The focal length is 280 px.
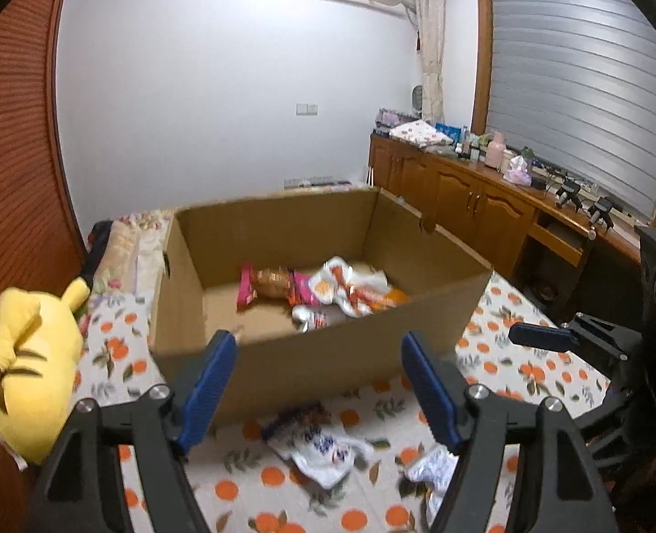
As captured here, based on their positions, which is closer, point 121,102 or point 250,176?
point 121,102

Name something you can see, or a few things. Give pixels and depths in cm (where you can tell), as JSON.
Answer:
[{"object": "open cardboard box", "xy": [314, 365], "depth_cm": 20.9}, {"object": "silver packet", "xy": [433, 466], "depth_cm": 18.3}, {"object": "yellow plush toy", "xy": [34, 351]}]

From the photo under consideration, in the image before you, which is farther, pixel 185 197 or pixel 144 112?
pixel 185 197

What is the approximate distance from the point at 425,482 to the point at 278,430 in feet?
0.46

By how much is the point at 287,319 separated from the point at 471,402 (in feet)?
0.98

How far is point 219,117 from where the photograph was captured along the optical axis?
5.523 feet

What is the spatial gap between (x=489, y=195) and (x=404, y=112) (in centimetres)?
136.1

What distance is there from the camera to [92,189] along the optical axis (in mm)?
1482

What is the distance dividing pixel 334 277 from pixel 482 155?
1.83 metres

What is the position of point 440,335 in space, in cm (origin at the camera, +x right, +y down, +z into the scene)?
(11.9, 7.4, 27.6)

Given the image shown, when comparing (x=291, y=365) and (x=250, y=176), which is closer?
(x=291, y=365)

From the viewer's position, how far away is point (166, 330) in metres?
0.18

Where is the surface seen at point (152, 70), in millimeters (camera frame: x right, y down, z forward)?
(-1164, -1303, 1259)

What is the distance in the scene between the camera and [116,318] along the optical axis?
1.036 ft

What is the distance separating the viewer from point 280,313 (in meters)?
0.36

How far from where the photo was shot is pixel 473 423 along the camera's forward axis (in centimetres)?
6.4

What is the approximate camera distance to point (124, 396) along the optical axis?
223 mm

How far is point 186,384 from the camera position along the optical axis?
7.7 cm
